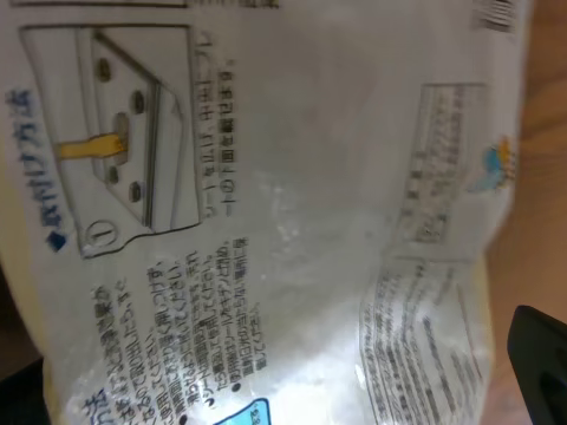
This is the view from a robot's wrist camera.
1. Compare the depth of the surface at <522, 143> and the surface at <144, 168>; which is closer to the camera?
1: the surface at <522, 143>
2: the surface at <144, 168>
2
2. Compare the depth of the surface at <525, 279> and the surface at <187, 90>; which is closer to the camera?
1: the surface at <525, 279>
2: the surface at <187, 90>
2
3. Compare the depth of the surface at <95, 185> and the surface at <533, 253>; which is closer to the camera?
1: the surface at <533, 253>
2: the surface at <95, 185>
2
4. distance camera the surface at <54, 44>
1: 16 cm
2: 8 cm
2
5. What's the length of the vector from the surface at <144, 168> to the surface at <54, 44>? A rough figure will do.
3 cm
